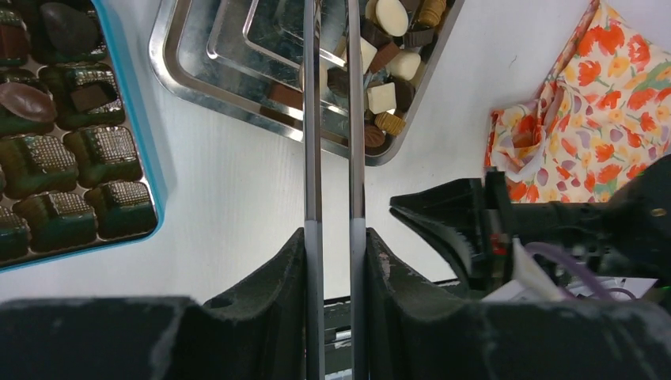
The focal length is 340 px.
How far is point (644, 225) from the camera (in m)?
0.190
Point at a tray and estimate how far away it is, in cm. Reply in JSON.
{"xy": [238, 55], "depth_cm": 30.2}
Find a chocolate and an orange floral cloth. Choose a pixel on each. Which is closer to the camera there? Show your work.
Chocolate: at (26, 102), depth ≈ 23.1 cm
Orange floral cloth: at (576, 140), depth ≈ 48.5 cm
Comparison: 23.1 < 48.5
Closer to the camera: chocolate
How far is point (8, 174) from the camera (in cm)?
23.6
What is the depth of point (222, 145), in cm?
32.3
